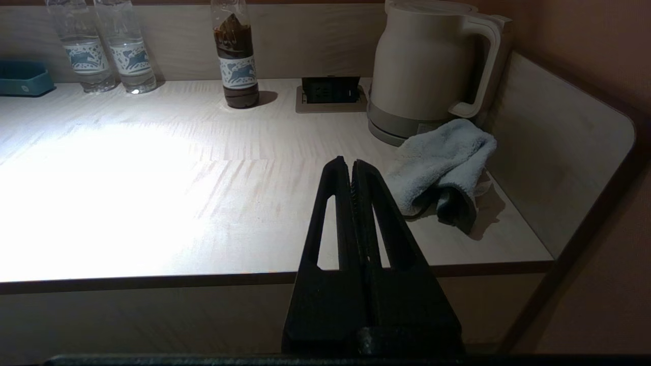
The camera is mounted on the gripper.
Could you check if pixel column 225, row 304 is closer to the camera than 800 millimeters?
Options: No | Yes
Yes
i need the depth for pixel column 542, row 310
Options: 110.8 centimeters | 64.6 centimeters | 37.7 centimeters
37.7 centimeters
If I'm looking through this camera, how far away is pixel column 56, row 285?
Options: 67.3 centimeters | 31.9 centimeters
31.9 centimeters
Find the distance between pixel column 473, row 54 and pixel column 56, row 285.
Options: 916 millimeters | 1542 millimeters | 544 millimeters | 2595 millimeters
544 millimeters
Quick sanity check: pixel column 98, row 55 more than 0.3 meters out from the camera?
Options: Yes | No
Yes
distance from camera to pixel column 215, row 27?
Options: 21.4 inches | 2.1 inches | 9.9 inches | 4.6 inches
21.4 inches
